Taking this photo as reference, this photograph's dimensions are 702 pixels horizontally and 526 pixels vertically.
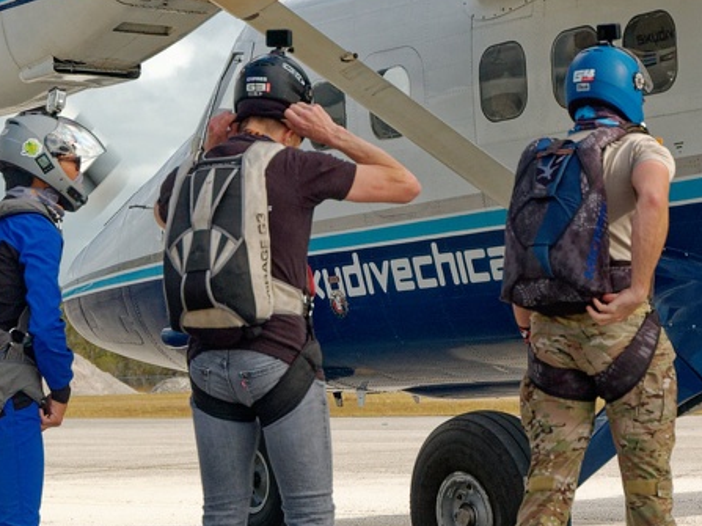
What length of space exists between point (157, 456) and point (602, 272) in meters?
19.6

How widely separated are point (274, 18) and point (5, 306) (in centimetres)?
318

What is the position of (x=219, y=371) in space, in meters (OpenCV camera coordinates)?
(-0.44, 0.36, 5.65)

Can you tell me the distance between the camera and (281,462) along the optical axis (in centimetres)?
565

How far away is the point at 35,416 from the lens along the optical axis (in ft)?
20.0

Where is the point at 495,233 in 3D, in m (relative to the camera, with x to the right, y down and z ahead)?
(0.87, -0.18, 10.09)

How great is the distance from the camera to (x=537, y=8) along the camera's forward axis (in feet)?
32.8

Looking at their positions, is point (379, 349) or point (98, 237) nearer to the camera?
point (379, 349)

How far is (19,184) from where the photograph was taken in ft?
21.0

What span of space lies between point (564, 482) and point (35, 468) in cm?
187

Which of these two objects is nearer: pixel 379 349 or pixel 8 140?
pixel 8 140

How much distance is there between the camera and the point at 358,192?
18.9 feet

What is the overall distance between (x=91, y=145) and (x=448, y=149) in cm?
306

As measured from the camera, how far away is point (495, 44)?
33.7 feet

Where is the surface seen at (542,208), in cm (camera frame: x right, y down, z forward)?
(67, -19, 588)

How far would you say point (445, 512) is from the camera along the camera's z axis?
29.8 ft

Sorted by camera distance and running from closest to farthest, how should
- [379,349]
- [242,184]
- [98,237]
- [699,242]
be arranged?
[242,184] < [699,242] < [379,349] < [98,237]

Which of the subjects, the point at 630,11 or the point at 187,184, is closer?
the point at 187,184

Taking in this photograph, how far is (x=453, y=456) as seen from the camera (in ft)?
29.7

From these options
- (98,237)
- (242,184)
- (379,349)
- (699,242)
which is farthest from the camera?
(98,237)

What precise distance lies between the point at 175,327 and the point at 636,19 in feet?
14.8

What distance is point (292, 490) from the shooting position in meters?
5.63

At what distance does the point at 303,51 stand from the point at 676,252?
90.0 inches
